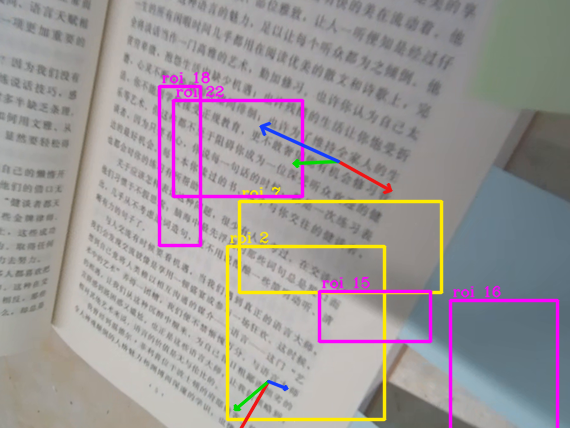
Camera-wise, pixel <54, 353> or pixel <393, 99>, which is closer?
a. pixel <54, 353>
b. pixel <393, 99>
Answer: b. pixel <393, 99>
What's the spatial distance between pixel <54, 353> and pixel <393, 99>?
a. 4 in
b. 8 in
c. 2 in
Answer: b. 8 in
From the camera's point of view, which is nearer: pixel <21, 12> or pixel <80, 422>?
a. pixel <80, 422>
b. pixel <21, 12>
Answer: b. pixel <21, 12>
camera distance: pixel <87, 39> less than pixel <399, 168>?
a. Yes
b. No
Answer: b. No
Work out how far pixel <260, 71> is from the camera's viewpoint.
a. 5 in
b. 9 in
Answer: a. 5 in
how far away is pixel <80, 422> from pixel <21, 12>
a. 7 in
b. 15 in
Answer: a. 7 in
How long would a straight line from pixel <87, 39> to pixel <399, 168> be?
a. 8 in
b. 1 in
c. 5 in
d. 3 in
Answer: c. 5 in
